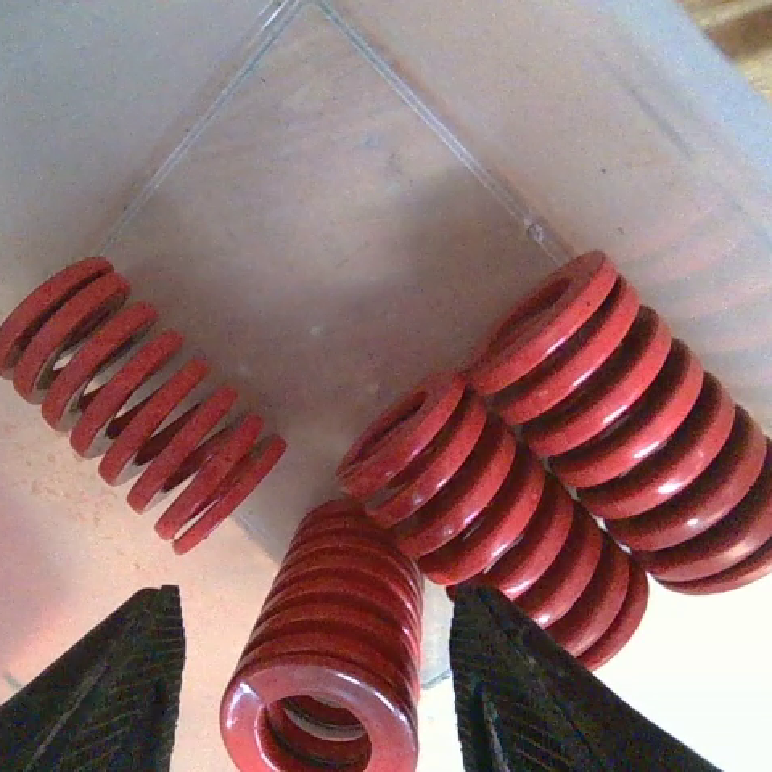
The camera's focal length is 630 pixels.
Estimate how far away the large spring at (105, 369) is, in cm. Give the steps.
Physical size ≈ 5.2 cm
Edge pixels: (30, 294), (239, 503)
Size in the image = √((239 - 30)² + (503 - 294)²) = 296 px
Distance = focal length × physical size / size in the image = 630 × 5.2 / 296 = 11.1 cm
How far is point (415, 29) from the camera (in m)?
0.111
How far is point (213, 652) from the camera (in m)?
0.158
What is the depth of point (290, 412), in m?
0.136
